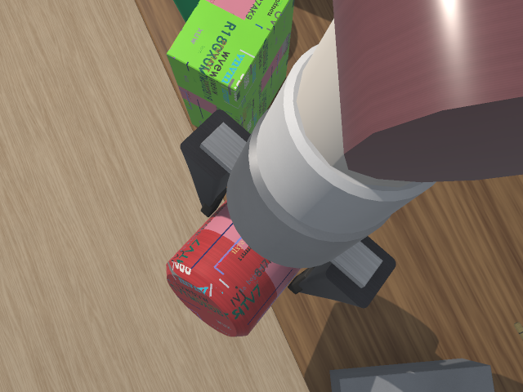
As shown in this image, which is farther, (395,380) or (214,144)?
(395,380)

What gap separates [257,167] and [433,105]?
0.14 m

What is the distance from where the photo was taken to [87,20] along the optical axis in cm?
152.0

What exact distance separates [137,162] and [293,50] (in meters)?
0.90

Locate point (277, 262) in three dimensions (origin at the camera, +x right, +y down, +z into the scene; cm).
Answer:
(0.8, 3.5, 30.3)

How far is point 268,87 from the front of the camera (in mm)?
554

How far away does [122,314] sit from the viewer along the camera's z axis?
1.37 m

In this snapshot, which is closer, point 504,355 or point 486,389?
point 486,389

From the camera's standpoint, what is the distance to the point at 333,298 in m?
0.35

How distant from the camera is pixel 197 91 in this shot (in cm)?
48.9

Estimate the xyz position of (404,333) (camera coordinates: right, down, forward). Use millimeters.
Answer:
(141, 136, 567)

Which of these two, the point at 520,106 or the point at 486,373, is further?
the point at 486,373

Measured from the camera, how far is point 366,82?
5.61 inches

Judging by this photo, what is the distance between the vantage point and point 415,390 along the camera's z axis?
1.601 feet

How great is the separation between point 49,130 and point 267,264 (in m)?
1.23

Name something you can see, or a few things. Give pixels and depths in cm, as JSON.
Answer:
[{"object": "box", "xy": [232, 58], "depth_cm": 43.9}]

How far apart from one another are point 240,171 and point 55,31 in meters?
1.41

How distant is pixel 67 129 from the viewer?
146.2cm
